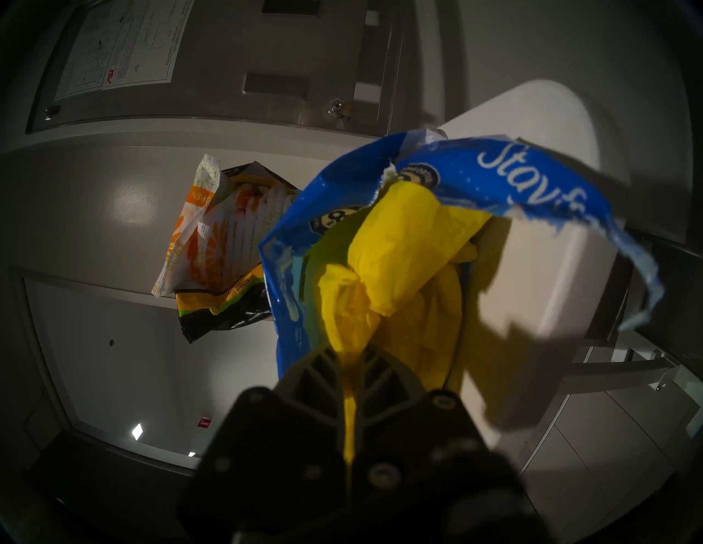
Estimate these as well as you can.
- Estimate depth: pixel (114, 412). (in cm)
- Around 230.4 cm
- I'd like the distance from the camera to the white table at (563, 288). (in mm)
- Around 72 mm
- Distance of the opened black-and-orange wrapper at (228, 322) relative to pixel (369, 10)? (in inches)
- Around 19.0 in
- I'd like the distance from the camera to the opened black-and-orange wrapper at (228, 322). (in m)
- Around 0.212 m
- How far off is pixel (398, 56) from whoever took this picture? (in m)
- Around 0.329 m
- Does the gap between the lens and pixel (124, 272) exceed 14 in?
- Yes
